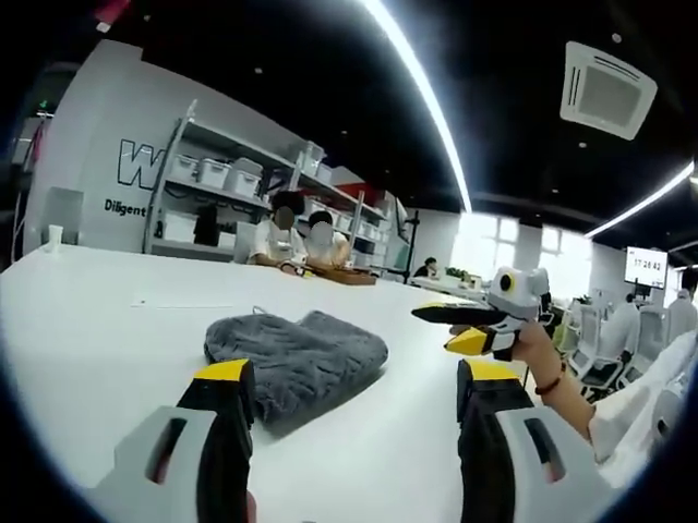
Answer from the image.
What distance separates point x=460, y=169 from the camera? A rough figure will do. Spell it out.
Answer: Three hundred nine centimetres
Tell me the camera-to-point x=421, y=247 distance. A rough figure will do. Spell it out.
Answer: Five hundred eighty-six centimetres
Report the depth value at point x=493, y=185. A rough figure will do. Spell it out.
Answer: Three hundred eighty-nine centimetres
